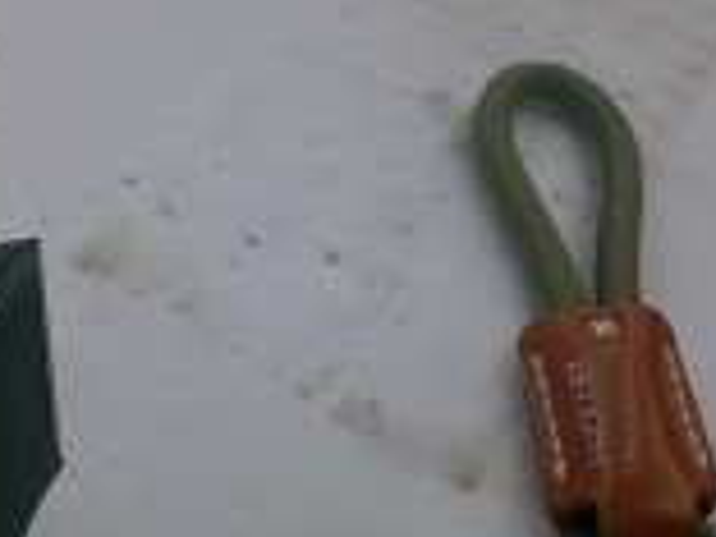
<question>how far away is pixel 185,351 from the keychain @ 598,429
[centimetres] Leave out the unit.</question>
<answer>6.3</answer>
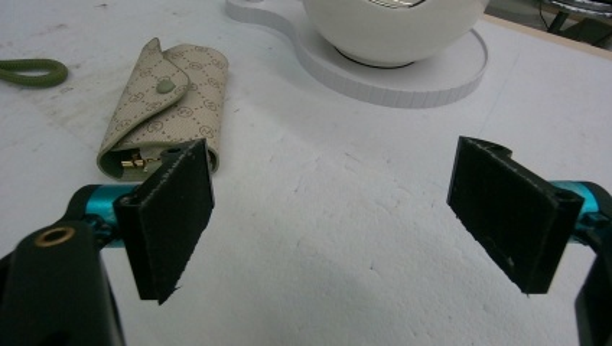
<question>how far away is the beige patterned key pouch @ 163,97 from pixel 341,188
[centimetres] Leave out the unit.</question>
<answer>11.4</answer>
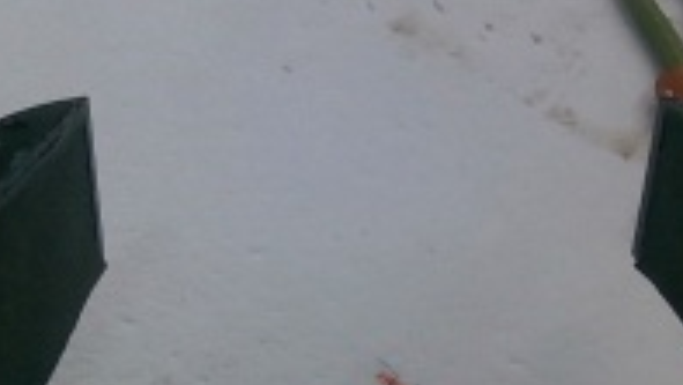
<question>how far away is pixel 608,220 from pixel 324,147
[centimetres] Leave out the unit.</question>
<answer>6.9</answer>
